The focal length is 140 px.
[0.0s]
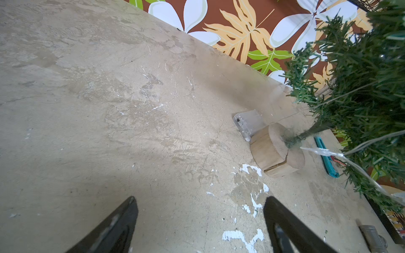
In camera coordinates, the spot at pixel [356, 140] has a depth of 19.0 centimetres.
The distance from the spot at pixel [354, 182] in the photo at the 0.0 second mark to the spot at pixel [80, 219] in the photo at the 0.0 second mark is 34.1 centimetres.
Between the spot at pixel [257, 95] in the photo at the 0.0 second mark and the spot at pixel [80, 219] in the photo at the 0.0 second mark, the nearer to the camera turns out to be the spot at pixel [80, 219] in the photo at the 0.0 second mark.
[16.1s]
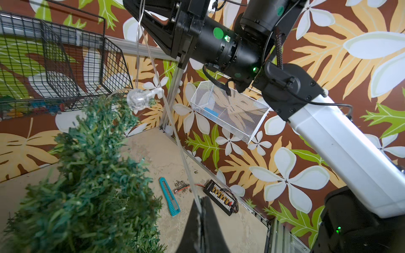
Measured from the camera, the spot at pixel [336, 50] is 41.2 centimetres away.
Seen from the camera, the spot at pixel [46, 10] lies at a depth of 29.3 centimetres.
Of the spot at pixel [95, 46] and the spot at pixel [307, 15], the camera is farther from the spot at pixel [307, 15].
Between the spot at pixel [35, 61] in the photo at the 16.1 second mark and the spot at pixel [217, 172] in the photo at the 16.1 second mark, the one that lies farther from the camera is the spot at pixel [217, 172] in the photo at the 16.1 second mark.
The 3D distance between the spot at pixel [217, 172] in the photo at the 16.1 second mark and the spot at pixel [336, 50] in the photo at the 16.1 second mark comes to 64.7 centimetres.
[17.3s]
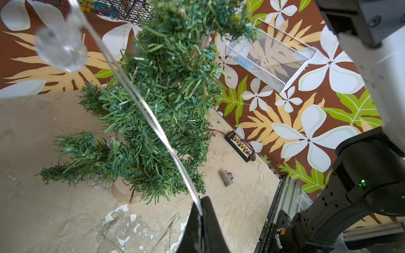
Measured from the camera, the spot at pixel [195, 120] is 22.5 centimetres away.
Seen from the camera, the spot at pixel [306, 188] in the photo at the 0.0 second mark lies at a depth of 31.3 centimetres.
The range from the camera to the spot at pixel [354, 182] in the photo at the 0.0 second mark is 20.5 centimetres.
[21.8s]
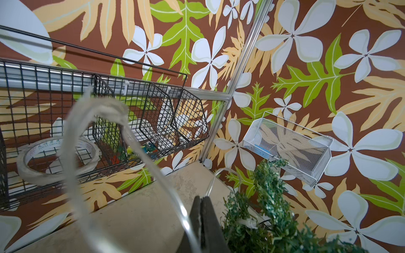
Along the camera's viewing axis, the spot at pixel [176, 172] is 69.6 centimetres out.
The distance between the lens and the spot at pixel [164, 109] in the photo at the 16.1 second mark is 81.4 centimetres.
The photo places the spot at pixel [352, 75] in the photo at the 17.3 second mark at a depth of 45.4 centimetres.
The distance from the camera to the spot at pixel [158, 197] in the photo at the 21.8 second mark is 54.6 centimetres.
